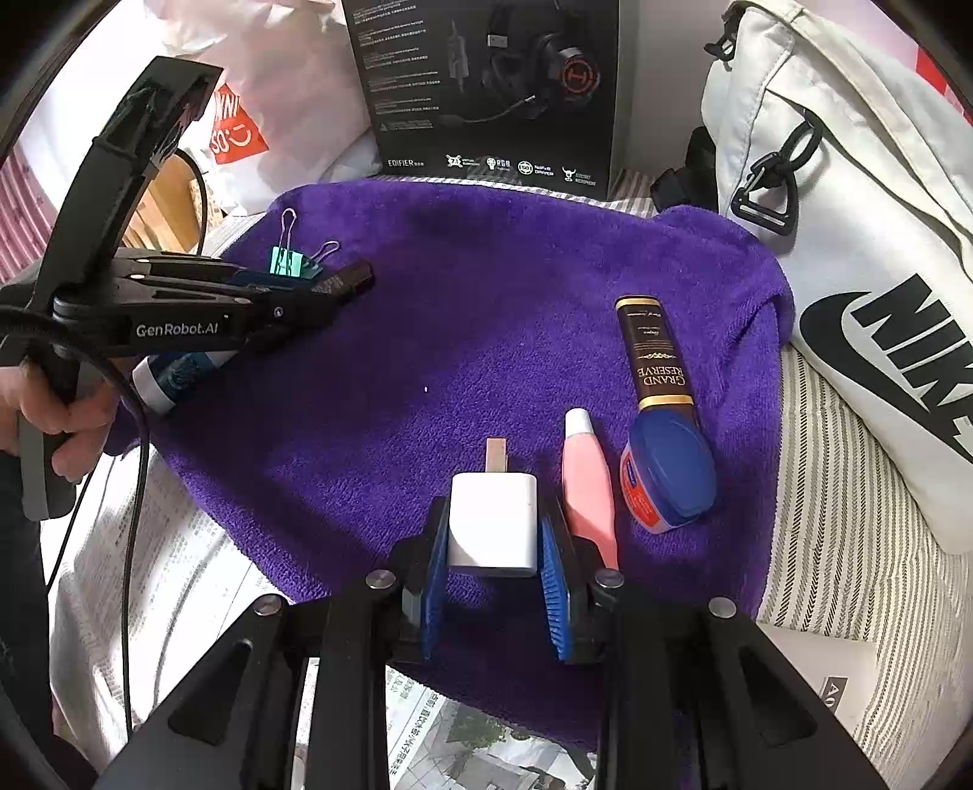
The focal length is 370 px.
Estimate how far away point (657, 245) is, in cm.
16.0
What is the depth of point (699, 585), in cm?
9.9
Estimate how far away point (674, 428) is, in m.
0.10
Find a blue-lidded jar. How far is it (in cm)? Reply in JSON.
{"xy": [669, 474], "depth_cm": 9.6}
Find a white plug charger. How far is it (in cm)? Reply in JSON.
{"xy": [494, 523], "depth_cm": 10.3}
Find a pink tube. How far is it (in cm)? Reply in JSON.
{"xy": [587, 480], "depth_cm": 11.9}
